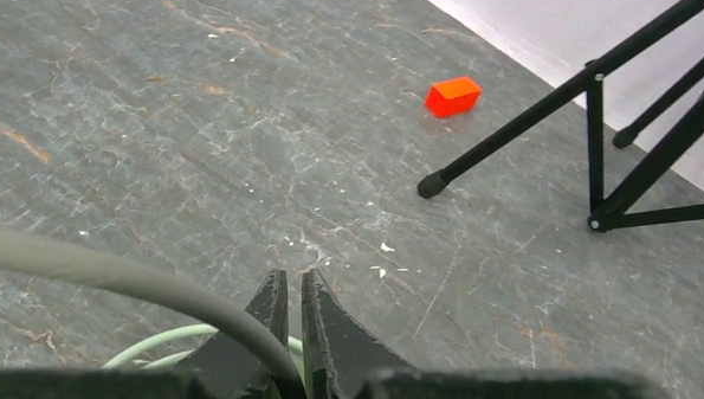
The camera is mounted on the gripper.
Input: am i right that the spot at x=21, y=185 is further from camera than the spot at x=534, y=82
Output: Nope.
Input: am i right that the spot at x=124, y=43 is further from camera than the spot at x=76, y=172
Output: Yep.
Input: am i right that the spot at x=470, y=103 is further from camera than the spot at x=144, y=126
Output: Yep.
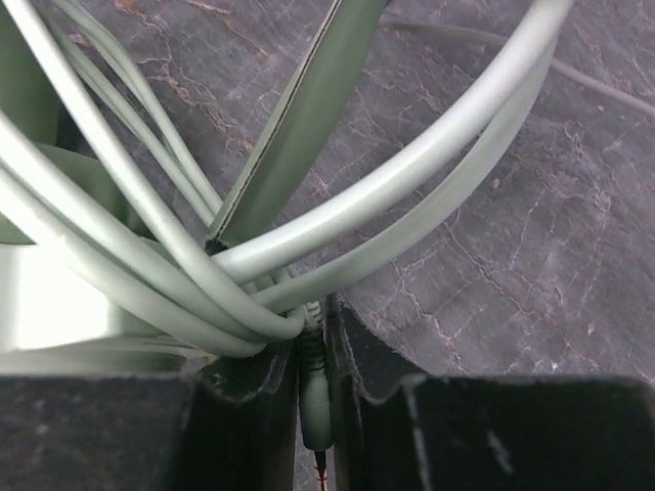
Input: am i right that the spot at x=446, y=86 is further from camera than the spot at x=352, y=295
Output: Yep.
